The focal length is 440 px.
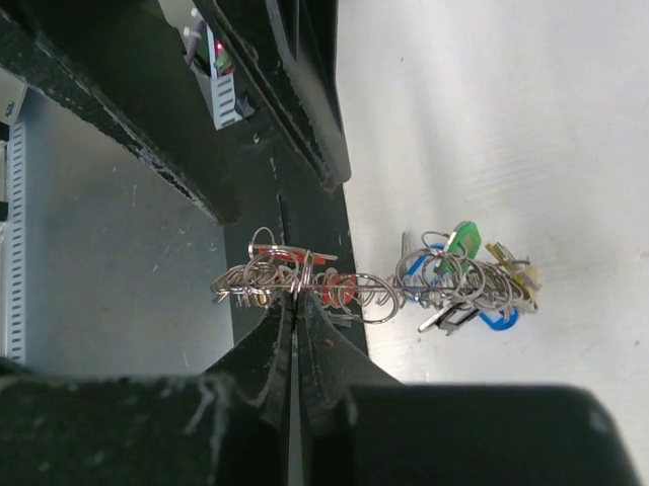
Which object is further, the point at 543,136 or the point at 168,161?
the point at 543,136

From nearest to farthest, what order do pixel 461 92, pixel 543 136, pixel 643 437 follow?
pixel 643 437
pixel 543 136
pixel 461 92

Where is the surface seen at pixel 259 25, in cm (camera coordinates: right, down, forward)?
(-1.4, -4.5, 9.0)

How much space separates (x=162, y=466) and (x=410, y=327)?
0.314 meters

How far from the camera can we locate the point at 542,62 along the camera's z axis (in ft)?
1.050

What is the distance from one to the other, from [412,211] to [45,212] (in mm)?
480

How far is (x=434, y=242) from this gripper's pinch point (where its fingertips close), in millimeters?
207

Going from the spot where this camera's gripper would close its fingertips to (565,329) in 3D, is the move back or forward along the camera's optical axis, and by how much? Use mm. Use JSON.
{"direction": "forward", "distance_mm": 140}

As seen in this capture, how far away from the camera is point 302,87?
0.106 m

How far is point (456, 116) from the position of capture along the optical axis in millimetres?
340

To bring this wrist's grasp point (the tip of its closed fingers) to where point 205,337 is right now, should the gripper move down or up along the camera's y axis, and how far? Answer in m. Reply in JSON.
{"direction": "down", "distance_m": 0.071}

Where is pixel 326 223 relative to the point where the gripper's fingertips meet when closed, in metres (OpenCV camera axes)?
(0.010, -0.036, 0.224)

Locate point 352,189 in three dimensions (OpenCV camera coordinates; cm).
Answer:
(2.2, -4.4, 36.7)

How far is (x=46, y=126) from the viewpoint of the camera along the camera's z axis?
572 mm

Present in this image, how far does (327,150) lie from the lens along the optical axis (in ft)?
0.371

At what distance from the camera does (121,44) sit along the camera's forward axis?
4.30 inches

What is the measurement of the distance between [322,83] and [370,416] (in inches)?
4.19

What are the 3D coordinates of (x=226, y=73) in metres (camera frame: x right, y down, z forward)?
(-0.101, -0.174, 0.444)

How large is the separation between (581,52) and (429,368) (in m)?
0.244

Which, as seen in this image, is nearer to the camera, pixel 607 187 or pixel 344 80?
pixel 607 187

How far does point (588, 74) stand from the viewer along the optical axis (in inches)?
12.06

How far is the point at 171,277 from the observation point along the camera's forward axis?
1.442 feet

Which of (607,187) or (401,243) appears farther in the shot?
(401,243)

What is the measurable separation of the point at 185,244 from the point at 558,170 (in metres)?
0.333

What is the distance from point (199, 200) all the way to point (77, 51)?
46 millimetres

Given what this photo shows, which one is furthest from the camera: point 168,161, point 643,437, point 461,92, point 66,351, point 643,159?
point 66,351

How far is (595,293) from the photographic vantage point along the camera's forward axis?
0.285m
